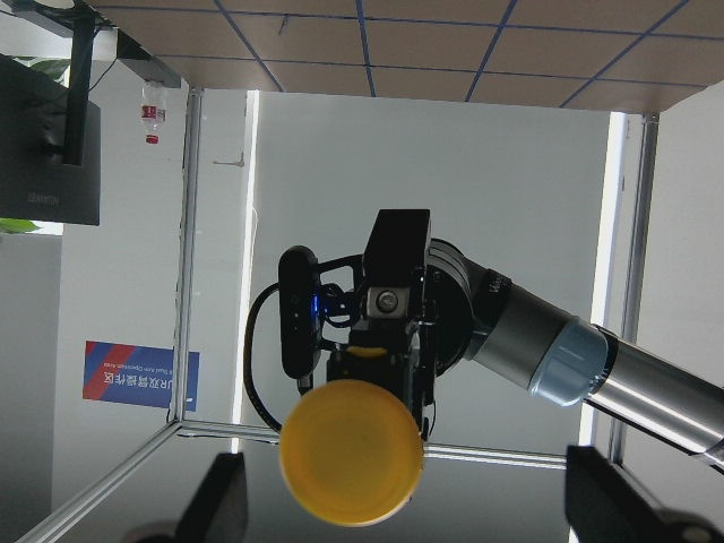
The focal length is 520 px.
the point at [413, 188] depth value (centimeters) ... 231.0
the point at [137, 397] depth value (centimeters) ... 247.4
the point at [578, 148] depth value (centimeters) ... 223.2
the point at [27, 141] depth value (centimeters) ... 109.8
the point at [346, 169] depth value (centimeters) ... 232.8
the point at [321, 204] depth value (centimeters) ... 234.9
